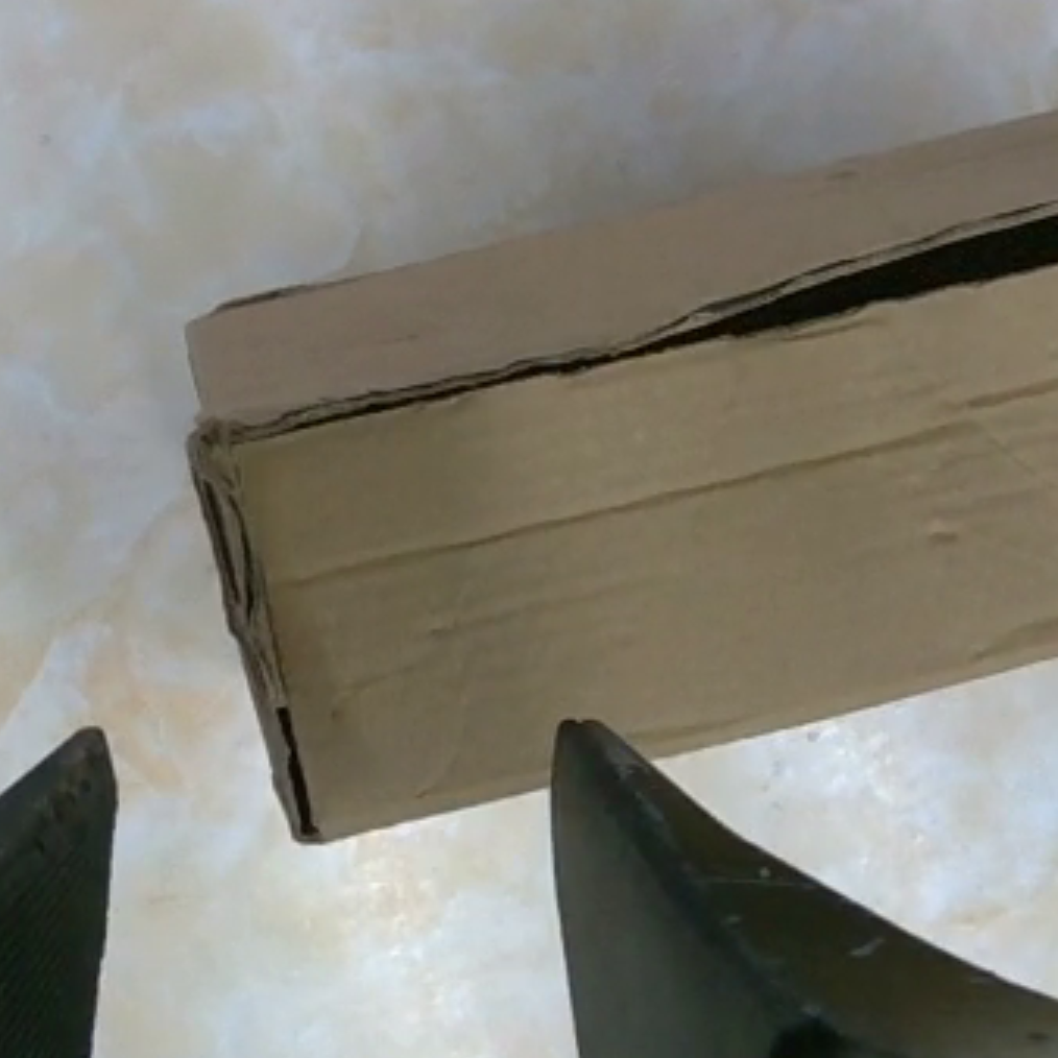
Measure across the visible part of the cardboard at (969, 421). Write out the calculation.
Real size ≈ 8.4 cm
Endpoints: (903, 151), (1028, 662)
Apparent size = √((1028 - 903)² + (662 - 151)²) = 526 px
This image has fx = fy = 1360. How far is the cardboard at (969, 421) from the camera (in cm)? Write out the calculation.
Distance = focal length · real size / apparent size = 1360 · 8.4 / 526 = 21.7 cm
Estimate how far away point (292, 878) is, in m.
0.379
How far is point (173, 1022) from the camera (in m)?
0.379
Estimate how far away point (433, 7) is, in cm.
37.1
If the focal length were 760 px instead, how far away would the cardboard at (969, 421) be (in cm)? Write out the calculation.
Distance = focal length · real size / apparent size = 760 · 8.4 / 526 = 12.1 cm
